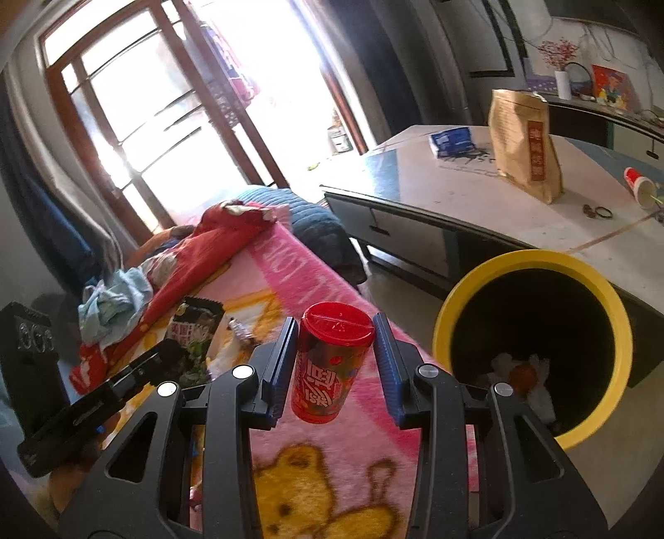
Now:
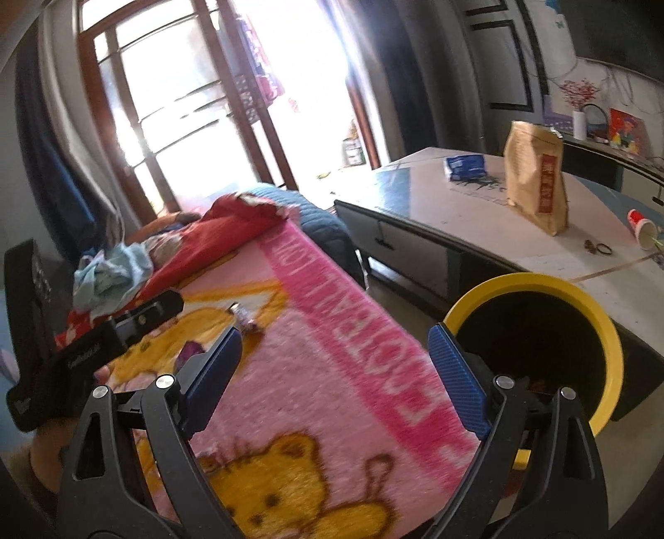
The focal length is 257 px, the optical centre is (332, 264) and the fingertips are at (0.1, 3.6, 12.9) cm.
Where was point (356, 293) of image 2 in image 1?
[348, 294]
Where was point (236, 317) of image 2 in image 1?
[234, 333]
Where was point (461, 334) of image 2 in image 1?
[463, 321]
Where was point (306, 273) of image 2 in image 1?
[298, 278]
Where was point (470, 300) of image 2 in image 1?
[467, 286]
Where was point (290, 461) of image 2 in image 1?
[297, 471]
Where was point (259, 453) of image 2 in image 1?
[269, 465]
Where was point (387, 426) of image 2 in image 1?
[386, 431]
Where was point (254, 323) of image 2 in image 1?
[252, 337]
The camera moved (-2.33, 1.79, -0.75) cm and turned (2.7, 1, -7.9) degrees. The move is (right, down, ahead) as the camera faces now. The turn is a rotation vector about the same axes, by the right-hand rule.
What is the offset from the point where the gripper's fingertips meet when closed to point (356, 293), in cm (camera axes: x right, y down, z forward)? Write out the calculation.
Match in image 1: (348, 294)
Lens distortion: small
Corrected for the turn = (348, 294) rotated by (-2.7, -1, 7.9) degrees = (338, 308)
Disparity in x = 338 - 356 = -18 px
Pixels from centre = 338 - 332 = 6 px
Depth = (focal length * move right - pixels from centre * move ahead) / disparity = (257 * (-2.33) - 6 * (-0.75)) / (-18) = (-598.81 - (-4.5)) / (-18) = -594.31 / (-18) = 33.0 cm
Right of the camera = (x - centre x) * depth / focal length = (356 - 332) * 33.0 / 257 = 3.1 cm
Down from the camera = (y - centre y) * depth / focal length = (293 - 264) * 33.0 / 257 = 3.7 cm
From the fingertips = (right, down, depth) - fingertips = (3.1, 3.7, 33.0) - (0.1, 3.6, 12.9) = (3.0, 0.1, 20.1) cm
Would closing now pinch that exact spot? no
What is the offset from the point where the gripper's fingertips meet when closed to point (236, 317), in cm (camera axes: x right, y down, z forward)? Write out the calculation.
Match in image 1: (234, 333)
Lens distortion: too large to triangulate
Depth by eye ≈ 33.7 cm
Right of the camera ≈ -13.4 cm
Down from the camera ≈ 7.5 cm
From the fingertips = (right, down, depth) - fingertips = (-13.4, 7.5, 33.7) - (0.1, 3.6, 12.9) = (-13.5, 3.9, 20.8) cm
Would closing now pinch that exact spot? no
